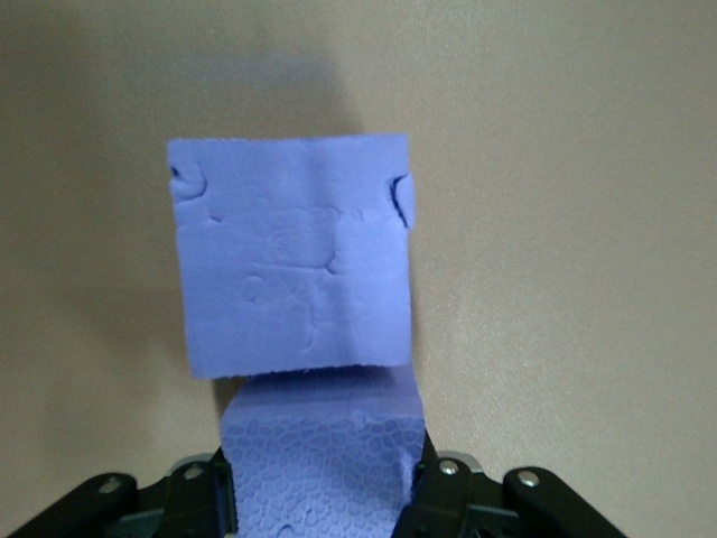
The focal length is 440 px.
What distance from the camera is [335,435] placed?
112mm

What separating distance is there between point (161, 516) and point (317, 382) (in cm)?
5.1

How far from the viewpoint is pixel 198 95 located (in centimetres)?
16.2

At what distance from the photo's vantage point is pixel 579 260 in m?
0.173

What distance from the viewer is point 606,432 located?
181 millimetres

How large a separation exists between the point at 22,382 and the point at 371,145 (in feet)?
0.559

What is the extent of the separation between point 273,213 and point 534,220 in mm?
108

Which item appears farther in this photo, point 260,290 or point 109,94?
point 109,94

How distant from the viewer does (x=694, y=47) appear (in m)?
0.163

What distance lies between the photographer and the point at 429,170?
0.167 m

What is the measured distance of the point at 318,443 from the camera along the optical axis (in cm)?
11.2

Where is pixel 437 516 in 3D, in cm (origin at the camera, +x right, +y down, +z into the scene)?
(1.6, 5.0, 8.8)

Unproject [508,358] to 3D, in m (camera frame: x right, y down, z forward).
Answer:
(0.060, 0.036, 0.177)

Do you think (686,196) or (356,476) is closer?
(356,476)

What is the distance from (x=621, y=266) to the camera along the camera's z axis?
173 mm

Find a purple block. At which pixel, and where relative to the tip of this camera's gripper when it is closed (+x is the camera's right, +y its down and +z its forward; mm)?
(323, 460), offset (1, -10, -51)

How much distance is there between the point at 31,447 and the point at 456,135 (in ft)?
0.695

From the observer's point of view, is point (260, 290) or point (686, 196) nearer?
point (260, 290)
